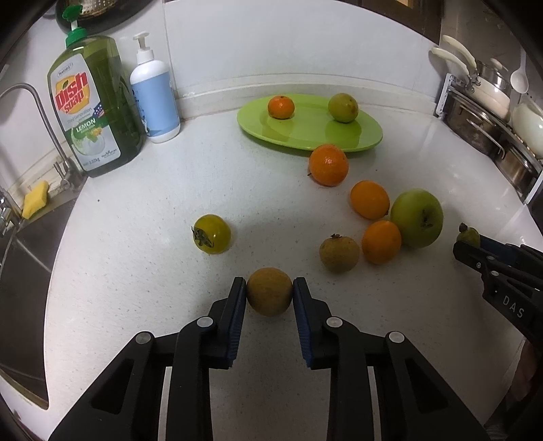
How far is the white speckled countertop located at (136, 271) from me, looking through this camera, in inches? 5.8 in
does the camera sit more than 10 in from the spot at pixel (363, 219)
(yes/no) no
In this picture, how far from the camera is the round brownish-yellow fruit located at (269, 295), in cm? 10.9 cm
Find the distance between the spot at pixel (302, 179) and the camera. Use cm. 21.0 cm
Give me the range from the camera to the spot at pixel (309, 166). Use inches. 7.6 in
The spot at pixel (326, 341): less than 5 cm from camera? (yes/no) no
